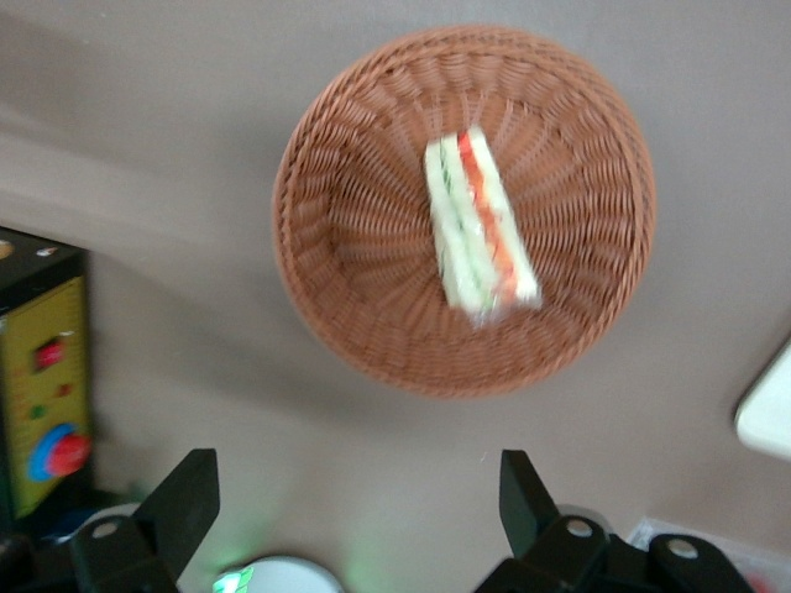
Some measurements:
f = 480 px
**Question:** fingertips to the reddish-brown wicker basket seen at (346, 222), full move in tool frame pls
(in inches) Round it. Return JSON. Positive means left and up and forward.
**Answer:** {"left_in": 1, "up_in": 3, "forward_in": 11}

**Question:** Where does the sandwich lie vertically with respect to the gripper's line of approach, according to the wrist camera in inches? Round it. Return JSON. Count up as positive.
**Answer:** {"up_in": 3}

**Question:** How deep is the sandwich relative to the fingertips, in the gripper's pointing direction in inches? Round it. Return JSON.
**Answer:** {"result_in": 7}

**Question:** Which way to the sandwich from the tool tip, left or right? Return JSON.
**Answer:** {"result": "right"}

